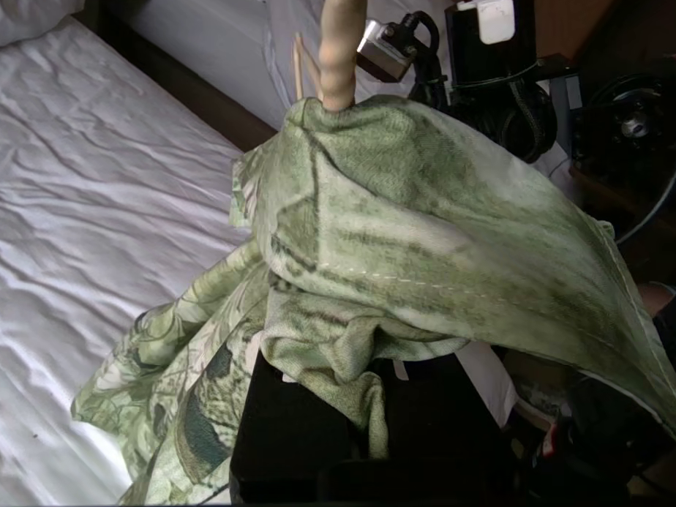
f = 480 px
Input: Depth to the surface at (212,113), please.
[A] 172.9 cm
[B] 314.2 cm
Output: A
Input: Is the surface at (118,203) nearer than 30 cm to the camera or not?
[A] Yes
[B] No
Output: B
Input: Compute the depth of the surface at (87,155) in camera coordinates.
[A] 135.2 cm
[B] 481.4 cm
[C] 255.1 cm
[D] 71.6 cm
Output: D
Input: From where the camera is, is the surface at (113,125) the more distant one compared to the surface at (69,203)?
[A] Yes
[B] No
Output: A
Input: Tell me which of the surface at (62,35) and the surface at (14,338) is more distant from the lens.
[A] the surface at (62,35)
[B] the surface at (14,338)
Output: A
Input: Measure the straight-line distance from the surface at (62,35) to the surface at (212,113).
[A] 78.5 cm
[B] 118.5 cm
Output: A
